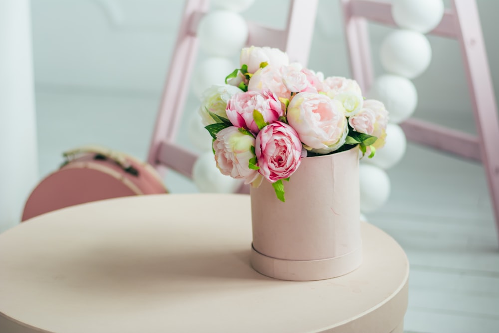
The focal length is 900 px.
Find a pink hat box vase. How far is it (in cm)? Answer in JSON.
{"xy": [309, 220], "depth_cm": 130.6}
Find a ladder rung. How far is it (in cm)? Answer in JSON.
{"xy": [442, 139], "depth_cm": 234.0}
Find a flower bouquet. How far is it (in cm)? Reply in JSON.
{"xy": [296, 157], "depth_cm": 124.3}
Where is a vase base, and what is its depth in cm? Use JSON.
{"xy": [306, 266], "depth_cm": 132.4}
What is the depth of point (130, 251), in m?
1.440
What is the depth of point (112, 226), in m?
1.538
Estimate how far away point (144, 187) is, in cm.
195.7
